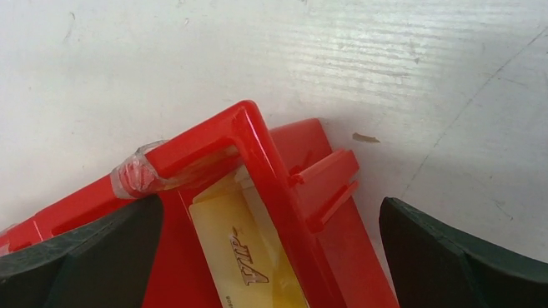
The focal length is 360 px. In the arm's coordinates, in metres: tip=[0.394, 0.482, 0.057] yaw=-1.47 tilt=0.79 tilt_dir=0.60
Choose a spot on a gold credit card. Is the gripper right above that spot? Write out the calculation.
Gold credit card: at (261, 297)
Where the gripper would land: (306, 179)
Error right in the picture ≈ -0.020 m
Error up in the picture ≈ -0.064 m
Picture right, in the arm's axes = (cos(yaw), sin(yaw)) = (cos(-1.47), sin(-1.47)) = (0.101, -0.995)
Picture up, in the arm's axes = (-sin(yaw), cos(yaw)) = (0.995, 0.101)
Move = error right * picture right + error up * picture up = -0.020 * (0.101, -0.995) + (-0.064) * (0.995, 0.101) = (-0.066, 0.013) m
Goal = tip + move = (0.394, 0.482) + (-0.066, 0.013) = (0.328, 0.495) m
Distance to move = sqrt((-0.066)^2 + 0.013^2) = 0.067 m
Lined up (within 0.02 m)? 0.067 >= 0.02, so no
